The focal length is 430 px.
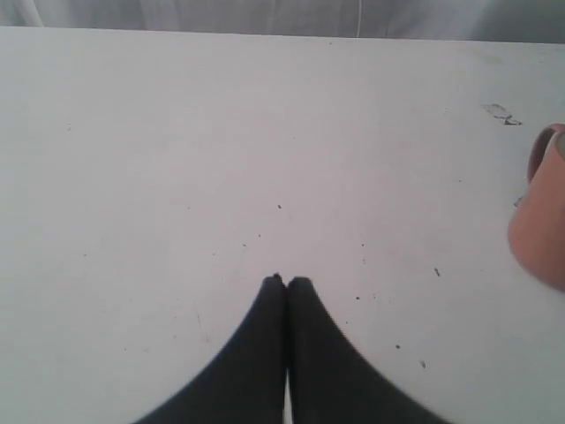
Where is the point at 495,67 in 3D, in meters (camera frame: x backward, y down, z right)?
(-0.607, -0.173, 0.297)

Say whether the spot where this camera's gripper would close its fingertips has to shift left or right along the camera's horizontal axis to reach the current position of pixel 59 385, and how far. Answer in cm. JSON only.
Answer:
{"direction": "left", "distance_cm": 12.0}

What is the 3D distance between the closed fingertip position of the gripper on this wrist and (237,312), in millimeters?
164

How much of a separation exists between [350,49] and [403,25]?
5.66 inches

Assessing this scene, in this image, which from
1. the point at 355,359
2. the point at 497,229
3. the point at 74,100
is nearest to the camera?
the point at 355,359

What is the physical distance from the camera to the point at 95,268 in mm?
302

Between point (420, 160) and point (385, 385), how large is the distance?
1.223 ft

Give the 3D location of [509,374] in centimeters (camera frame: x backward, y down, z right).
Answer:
(-24.5, 10.2, 12.8)

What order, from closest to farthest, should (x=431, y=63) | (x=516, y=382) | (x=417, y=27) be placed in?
(x=516, y=382), (x=431, y=63), (x=417, y=27)

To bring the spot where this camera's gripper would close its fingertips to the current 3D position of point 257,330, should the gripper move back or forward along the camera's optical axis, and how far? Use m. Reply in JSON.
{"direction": "back", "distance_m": 0.033}

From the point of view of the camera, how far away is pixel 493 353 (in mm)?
255

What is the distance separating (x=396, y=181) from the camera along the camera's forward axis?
15.30 inches

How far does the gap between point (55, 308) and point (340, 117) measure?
33.3 cm

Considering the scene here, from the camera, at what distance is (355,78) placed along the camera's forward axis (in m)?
0.57

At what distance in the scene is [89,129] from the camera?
1.473 ft

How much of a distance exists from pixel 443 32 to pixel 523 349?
604 millimetres

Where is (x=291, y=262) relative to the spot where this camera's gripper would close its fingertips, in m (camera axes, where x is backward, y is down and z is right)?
(-0.189, 0.018, 0.006)

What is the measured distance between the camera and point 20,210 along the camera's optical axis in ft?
1.14

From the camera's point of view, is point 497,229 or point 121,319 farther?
point 497,229

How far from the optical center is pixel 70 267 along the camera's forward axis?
302 mm

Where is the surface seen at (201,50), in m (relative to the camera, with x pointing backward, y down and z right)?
(-0.639, -0.208, -0.116)

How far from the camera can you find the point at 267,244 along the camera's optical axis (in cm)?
32.3

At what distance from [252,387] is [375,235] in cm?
27.6

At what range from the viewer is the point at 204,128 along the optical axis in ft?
1.50

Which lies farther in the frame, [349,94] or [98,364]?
[349,94]

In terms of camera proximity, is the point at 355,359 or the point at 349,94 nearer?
the point at 355,359

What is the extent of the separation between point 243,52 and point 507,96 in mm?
358
